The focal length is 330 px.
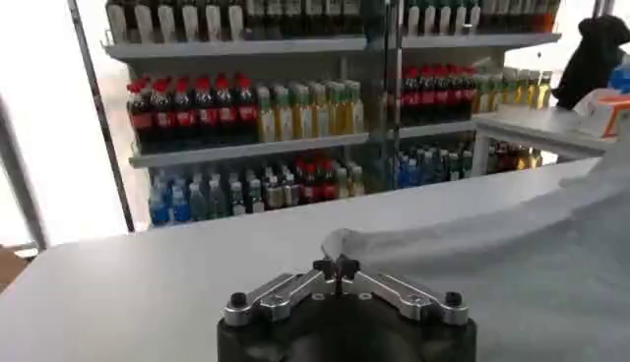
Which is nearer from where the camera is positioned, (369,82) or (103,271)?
(103,271)

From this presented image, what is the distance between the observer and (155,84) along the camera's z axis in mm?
1156

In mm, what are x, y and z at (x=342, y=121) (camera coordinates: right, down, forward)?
(104, -255, 1300)

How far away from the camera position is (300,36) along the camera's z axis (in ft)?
3.958

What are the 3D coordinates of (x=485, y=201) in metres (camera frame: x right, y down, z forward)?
(0.266, 0.025, 0.507)

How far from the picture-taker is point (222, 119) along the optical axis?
3.811 ft

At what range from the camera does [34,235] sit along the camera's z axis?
1653 mm

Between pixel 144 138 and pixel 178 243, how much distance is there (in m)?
0.853

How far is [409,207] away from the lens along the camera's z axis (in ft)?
1.634

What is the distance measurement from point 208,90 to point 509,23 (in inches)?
52.50

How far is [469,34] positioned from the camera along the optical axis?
1359 millimetres

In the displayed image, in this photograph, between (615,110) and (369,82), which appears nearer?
(615,110)

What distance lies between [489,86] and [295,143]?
36.61 inches

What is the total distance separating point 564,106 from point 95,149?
2.168 m

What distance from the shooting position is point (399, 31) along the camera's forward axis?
109.5cm

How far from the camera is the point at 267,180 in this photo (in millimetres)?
1306

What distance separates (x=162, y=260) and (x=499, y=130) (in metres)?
1.199

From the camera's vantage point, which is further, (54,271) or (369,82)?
(369,82)

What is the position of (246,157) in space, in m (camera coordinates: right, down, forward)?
(-0.311, -0.122, 1.456)

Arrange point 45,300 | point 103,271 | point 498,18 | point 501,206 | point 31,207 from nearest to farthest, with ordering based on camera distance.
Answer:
point 45,300 → point 103,271 → point 501,206 → point 498,18 → point 31,207

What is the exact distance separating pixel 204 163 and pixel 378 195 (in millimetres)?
1035

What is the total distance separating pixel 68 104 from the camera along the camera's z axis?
1542 mm

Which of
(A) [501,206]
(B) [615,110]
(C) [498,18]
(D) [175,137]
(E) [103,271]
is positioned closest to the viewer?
(E) [103,271]
